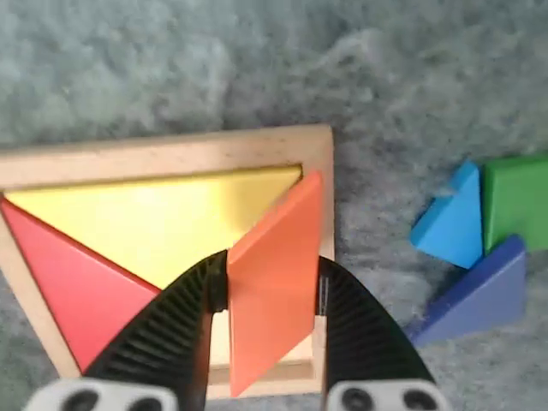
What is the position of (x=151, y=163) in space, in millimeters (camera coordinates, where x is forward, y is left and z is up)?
(126, 42, 14)

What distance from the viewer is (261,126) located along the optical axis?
128mm

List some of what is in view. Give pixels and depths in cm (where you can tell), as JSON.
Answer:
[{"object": "yellow triangle", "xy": [155, 218], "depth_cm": 13.6}, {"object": "square wooden tray", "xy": [172, 148], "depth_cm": 12.3}, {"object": "orange wooden parallelogram", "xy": [276, 223]}]

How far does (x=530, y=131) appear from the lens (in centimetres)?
13.0

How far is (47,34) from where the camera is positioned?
0.114 m

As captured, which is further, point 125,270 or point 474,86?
point 125,270

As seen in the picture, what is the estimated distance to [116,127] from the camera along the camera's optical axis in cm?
12.8

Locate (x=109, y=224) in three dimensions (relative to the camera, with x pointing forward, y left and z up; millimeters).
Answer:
(137, 61, -7)

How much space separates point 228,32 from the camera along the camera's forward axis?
0.114 metres

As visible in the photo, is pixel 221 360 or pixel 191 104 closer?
pixel 191 104

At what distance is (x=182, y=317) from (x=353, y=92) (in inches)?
3.30

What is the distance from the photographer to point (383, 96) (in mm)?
123

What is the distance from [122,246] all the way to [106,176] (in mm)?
27

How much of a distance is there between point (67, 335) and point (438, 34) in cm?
17.8

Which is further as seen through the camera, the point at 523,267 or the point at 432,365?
the point at 432,365

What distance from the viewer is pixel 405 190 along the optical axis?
0.140 metres

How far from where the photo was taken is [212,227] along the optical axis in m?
0.138

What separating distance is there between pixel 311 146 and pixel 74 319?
0.119 metres
